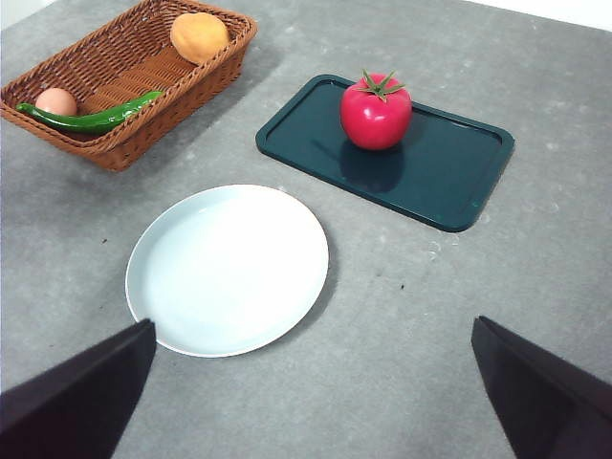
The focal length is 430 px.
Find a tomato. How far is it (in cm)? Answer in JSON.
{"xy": [377, 104], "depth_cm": 44.3}
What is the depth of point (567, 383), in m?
0.084
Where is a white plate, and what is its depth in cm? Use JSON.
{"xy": [228, 268], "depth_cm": 40.8}
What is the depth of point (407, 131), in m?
0.511
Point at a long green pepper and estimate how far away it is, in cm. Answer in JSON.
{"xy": [97, 123], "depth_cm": 49.8}
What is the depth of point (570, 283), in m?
0.386
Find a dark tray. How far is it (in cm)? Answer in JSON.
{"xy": [438, 176], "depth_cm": 46.5}
